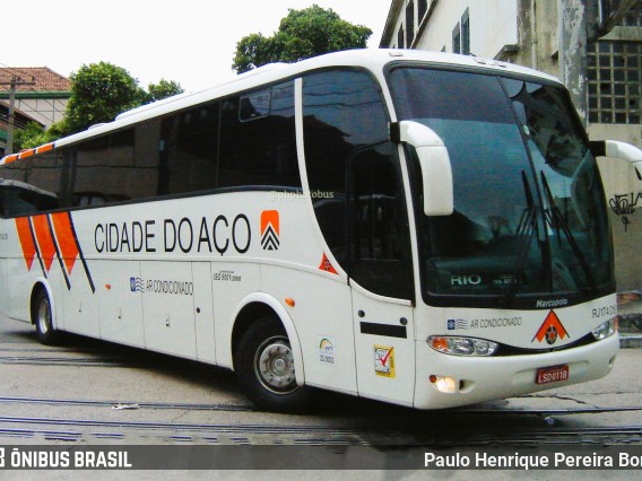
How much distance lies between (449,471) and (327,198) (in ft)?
7.73

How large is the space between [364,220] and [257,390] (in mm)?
2175

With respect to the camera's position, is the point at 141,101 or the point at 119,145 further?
the point at 141,101

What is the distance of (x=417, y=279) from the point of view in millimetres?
5089

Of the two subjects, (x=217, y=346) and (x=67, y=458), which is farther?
(x=217, y=346)

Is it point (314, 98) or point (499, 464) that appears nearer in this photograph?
point (499, 464)

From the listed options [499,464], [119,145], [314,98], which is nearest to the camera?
[499,464]

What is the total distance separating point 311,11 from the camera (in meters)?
36.3

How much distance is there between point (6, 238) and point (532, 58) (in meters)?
10.9

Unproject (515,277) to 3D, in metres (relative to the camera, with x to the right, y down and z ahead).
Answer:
(1.42, 0.27, 5.21)

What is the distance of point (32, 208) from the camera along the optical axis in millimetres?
11922

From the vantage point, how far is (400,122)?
5148mm

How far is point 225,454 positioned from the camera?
17.8 feet

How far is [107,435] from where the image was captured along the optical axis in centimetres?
602

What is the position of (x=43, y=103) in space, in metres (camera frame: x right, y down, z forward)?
(-21.85, -10.82, 56.50)

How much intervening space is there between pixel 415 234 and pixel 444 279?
38 centimetres

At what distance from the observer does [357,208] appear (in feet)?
18.6

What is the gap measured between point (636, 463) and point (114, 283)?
6683 millimetres

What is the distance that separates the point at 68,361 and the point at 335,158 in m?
5.98

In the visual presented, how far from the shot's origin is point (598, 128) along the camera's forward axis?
13695 millimetres

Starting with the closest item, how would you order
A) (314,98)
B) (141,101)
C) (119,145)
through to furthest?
1. (314,98)
2. (119,145)
3. (141,101)

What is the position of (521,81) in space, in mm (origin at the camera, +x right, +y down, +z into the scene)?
(1684, -1333, 6017)

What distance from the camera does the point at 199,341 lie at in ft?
25.2
